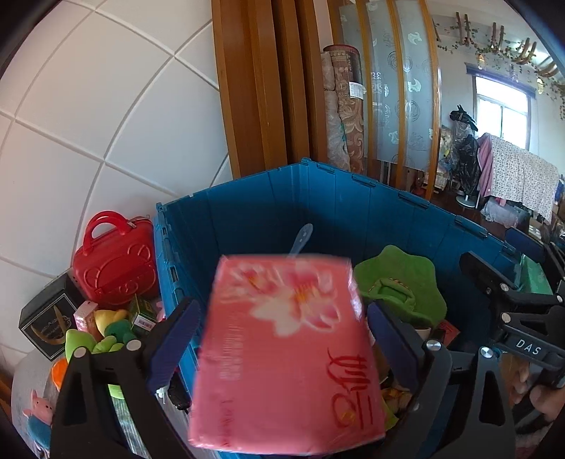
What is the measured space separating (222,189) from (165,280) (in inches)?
12.07

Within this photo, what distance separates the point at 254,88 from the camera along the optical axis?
622 mm

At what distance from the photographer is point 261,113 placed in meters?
0.677

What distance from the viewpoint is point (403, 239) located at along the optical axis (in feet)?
1.177

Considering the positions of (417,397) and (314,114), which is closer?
(417,397)

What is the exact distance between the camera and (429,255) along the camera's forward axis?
31.6 centimetres

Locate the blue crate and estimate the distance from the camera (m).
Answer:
[318, 208], 0.546 m

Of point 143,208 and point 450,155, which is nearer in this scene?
point 143,208

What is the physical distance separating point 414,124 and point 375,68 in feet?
1.378

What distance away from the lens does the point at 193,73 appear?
54.1cm

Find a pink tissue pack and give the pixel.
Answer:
(286,353)

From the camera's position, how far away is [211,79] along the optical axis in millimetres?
595

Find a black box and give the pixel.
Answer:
(49, 321)

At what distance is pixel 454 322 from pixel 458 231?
0.536 ft

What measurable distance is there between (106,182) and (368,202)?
721 mm

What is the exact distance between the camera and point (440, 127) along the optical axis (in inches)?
32.92

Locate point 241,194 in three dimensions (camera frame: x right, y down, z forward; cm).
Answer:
(-9.6, -10.6, 50.7)

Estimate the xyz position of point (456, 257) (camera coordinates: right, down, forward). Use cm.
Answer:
(28.5, 3.0, 26.8)

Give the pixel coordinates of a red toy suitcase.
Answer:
(115,261)

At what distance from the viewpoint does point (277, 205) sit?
22.41 inches

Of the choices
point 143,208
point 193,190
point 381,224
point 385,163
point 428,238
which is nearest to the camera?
point 428,238
